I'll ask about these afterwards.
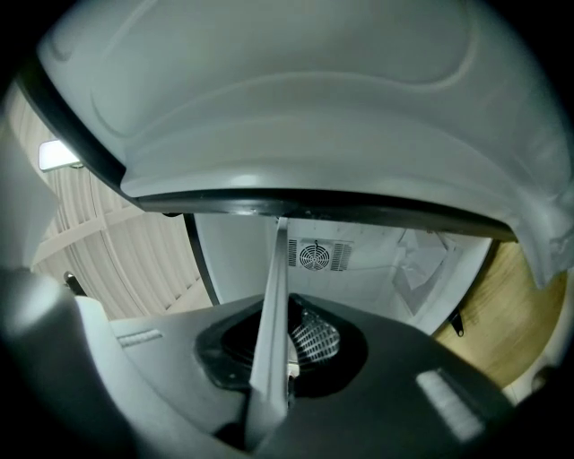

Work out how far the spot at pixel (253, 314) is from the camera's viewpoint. 7.3 centimeters
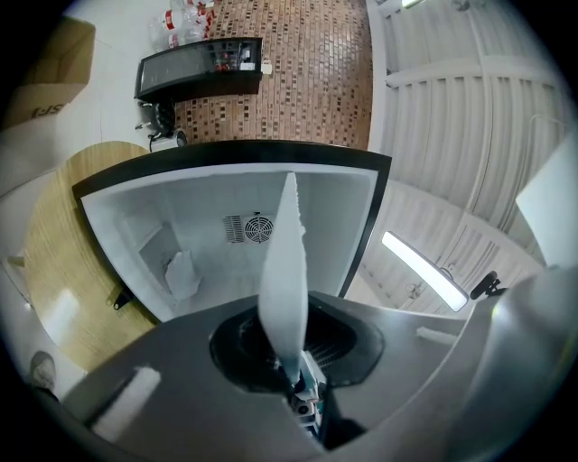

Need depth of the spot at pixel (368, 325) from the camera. 5.4 centimeters
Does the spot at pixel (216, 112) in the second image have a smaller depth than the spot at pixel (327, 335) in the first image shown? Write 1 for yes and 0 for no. 0
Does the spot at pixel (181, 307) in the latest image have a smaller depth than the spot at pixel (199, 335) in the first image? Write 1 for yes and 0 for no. 0
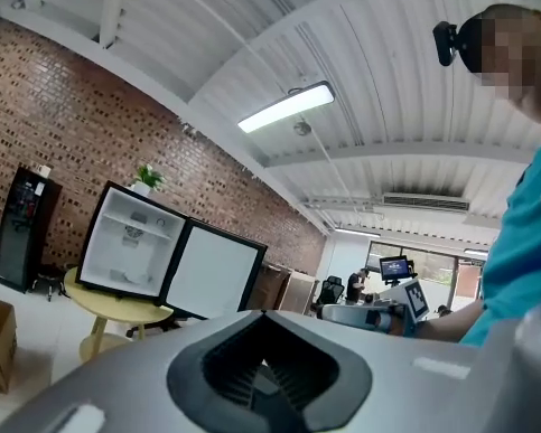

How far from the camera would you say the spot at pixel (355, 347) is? 5.3 centimeters
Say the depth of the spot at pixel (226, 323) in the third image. 7.6 centimeters
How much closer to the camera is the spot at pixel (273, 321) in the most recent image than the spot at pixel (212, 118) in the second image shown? 106.6 centimeters
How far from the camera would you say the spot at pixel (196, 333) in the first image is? 4.6 centimeters
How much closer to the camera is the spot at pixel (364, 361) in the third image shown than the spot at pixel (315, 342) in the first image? 2.6 centimeters
